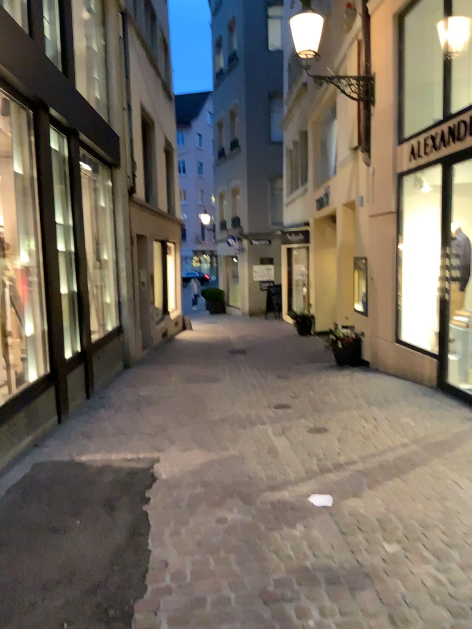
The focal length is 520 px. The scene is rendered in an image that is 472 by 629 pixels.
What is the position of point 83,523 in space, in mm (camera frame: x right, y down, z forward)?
(-846, 1206, 2924)

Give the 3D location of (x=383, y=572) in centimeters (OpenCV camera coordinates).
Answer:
(68, 121, 239)

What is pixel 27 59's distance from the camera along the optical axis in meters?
4.07

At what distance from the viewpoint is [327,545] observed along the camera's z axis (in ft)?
8.65

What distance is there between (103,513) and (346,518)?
1395 millimetres

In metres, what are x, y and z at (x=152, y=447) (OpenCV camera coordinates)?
(-0.68, 1.15, 4.30)

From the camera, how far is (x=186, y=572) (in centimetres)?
241

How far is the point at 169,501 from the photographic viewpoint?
3193mm

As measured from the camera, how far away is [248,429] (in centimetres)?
474

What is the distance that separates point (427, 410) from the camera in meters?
4.95

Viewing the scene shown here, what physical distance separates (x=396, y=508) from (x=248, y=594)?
1.19 meters

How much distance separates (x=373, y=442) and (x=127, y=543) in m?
2.26

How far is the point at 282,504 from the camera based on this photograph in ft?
10.2

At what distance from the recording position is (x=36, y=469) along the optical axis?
3.79 m

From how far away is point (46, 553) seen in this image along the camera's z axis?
2607mm
